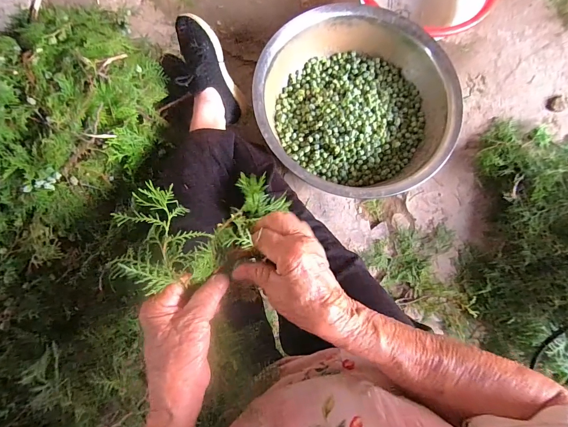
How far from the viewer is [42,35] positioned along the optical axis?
578 mm

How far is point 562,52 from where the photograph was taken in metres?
0.899

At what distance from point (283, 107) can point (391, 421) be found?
697 mm

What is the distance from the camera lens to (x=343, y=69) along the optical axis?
81.6 centimetres

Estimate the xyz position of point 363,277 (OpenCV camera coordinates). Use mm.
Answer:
(108, 87, 447)

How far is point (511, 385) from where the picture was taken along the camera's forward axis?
271mm

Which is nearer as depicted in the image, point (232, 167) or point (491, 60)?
point (232, 167)

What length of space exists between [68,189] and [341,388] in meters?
0.582

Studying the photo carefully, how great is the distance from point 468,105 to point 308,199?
50.7 centimetres

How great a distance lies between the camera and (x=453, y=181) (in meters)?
0.826

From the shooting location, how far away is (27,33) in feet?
1.915

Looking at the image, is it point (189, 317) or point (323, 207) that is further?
point (323, 207)

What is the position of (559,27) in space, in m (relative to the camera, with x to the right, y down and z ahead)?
(0.779, -0.528, 0.909)

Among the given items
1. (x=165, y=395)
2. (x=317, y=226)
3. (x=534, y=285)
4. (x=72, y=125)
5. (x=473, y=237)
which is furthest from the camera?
(x=473, y=237)

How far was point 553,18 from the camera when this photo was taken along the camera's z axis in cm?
90.9

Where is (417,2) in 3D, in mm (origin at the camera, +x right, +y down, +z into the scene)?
(381, -603, 899)

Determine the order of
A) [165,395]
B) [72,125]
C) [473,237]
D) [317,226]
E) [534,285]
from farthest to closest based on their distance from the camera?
1. [473,237]
2. [534,285]
3. [72,125]
4. [317,226]
5. [165,395]

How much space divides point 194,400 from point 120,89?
0.570 m

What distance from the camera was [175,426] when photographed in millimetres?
248

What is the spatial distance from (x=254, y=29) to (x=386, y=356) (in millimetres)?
875

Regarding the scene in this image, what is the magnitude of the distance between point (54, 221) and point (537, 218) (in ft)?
3.366

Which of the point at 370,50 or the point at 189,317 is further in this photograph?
the point at 370,50

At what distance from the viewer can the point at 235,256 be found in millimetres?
321
